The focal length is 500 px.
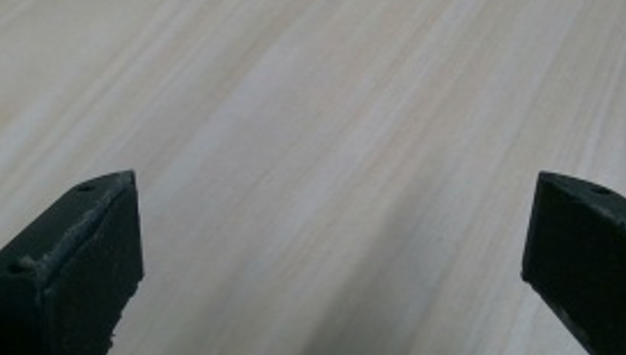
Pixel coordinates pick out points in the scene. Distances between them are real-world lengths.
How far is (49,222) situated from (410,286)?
97 millimetres

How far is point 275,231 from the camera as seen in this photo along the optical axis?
14.2 cm

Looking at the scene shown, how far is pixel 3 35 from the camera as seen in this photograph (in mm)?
159

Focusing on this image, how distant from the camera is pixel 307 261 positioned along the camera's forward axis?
0.14m

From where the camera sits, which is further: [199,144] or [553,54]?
[553,54]

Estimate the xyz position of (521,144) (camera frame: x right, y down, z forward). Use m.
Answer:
(0.066, -0.011, 0.160)

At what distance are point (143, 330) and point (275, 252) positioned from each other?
0.131 ft

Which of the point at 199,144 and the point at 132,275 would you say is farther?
the point at 199,144

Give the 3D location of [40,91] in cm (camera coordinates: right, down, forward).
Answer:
(-8.6, -2.7, 15.2)

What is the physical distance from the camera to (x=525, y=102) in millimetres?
167

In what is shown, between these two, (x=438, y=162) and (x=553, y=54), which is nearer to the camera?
(x=438, y=162)

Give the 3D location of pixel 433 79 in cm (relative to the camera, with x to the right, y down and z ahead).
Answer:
(4.0, -3.2, 16.7)

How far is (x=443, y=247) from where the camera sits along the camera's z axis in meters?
0.14

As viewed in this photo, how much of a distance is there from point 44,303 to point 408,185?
110 millimetres

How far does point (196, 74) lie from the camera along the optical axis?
160mm

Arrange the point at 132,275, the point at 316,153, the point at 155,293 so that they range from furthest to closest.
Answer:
the point at 316,153 → the point at 155,293 → the point at 132,275

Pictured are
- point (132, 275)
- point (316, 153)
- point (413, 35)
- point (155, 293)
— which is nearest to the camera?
point (132, 275)

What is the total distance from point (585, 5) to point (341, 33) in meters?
0.09

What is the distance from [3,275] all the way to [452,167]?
12.5 cm

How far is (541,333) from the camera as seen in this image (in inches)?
5.39

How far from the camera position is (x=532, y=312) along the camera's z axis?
0.456 ft

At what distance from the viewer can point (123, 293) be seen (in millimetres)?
85

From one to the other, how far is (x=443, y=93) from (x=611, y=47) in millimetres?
67
